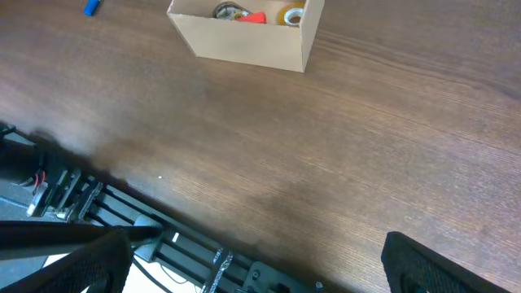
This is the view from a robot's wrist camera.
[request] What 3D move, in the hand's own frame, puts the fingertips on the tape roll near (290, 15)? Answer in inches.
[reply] 1.9 inches to the right, then 3.4 inches up, then 15.8 inches forward
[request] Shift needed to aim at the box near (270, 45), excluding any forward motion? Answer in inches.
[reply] 0.6 inches to the right, then 1.8 inches up
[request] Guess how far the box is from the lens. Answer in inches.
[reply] 14.1 inches
